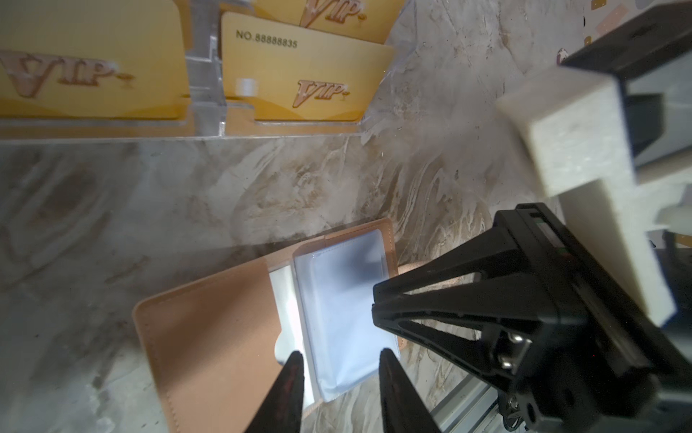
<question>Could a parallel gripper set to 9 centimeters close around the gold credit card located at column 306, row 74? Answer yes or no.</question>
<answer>Yes</answer>
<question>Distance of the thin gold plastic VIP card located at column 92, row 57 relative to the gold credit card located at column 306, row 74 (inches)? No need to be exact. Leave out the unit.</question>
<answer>3</answer>
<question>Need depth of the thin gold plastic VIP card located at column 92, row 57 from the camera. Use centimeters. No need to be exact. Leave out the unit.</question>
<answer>8</answer>
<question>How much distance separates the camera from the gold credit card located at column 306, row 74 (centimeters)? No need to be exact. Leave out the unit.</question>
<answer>12</answer>
